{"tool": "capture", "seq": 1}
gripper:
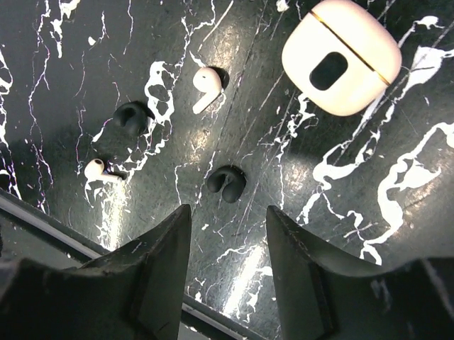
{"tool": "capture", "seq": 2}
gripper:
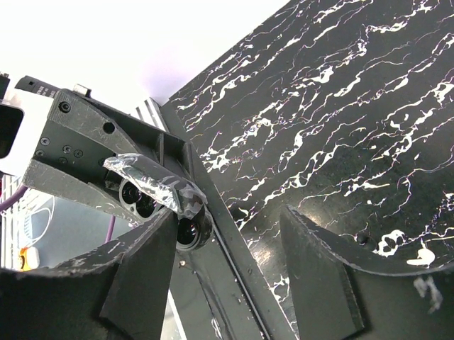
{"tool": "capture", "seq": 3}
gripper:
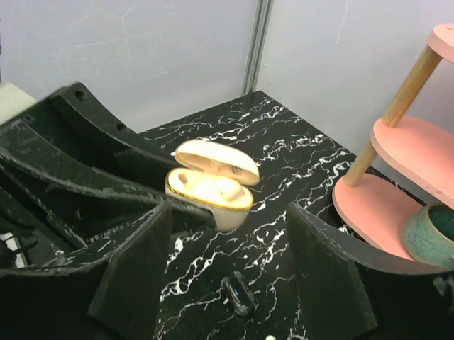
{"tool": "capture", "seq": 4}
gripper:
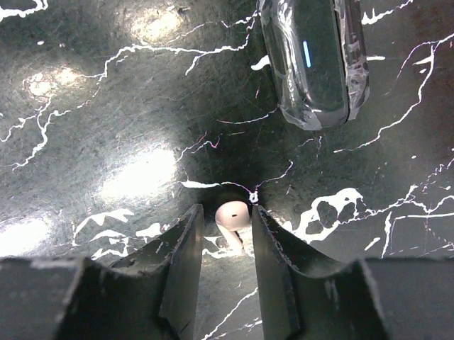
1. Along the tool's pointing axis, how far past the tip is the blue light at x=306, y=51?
about 2.6 cm
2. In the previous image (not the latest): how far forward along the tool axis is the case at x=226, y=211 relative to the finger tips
about 0.7 cm
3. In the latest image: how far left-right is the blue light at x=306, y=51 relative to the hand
right: 3.2 cm
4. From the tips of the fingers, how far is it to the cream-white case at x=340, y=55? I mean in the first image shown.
about 9.4 cm
